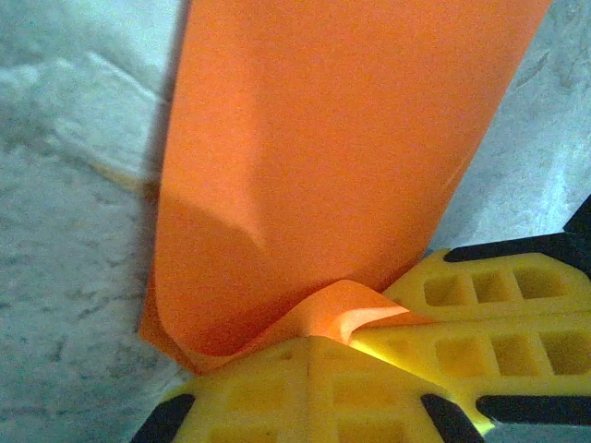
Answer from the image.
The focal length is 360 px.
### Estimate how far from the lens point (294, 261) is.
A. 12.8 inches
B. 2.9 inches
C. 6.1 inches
B.

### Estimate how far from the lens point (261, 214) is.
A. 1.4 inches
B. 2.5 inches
B.

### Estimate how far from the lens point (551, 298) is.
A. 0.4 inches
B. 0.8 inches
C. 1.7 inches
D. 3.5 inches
D.

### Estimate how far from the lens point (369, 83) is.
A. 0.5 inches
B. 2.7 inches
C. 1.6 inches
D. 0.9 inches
B.

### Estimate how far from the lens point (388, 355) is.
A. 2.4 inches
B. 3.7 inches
B.

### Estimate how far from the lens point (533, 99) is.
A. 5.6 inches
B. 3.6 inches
A.

